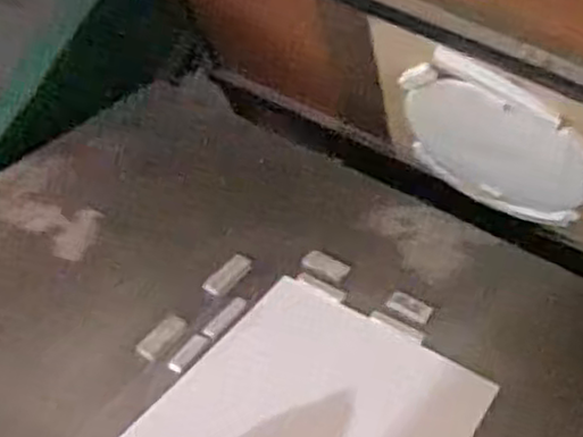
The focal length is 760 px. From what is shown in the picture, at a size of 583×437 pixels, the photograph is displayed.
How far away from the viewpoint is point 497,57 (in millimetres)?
789

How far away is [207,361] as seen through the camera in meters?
0.761

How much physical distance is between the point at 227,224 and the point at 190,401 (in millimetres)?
248

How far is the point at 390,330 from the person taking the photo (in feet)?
2.621

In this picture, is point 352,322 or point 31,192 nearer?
point 352,322

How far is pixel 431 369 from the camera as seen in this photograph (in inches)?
29.90

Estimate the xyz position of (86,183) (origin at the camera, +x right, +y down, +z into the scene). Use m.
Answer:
(-0.238, -0.038, 0.978)

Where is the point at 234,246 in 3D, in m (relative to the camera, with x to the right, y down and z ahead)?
(-0.059, 0.034, 0.881)

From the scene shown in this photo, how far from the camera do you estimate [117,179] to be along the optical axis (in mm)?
984

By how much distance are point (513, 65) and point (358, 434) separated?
0.405m

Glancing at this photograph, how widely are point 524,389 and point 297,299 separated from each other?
26.0cm

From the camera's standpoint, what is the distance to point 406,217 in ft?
3.136

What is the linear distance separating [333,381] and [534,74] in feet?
1.222

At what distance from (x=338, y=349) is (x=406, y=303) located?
0.325ft

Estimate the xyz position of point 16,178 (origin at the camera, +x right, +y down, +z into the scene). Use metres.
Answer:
(-0.319, -0.042, 0.985)

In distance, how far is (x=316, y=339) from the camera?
2.581 ft

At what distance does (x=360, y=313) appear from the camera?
0.816 meters

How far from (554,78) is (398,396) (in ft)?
1.170

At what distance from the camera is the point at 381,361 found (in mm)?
767

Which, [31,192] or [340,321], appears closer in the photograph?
[340,321]
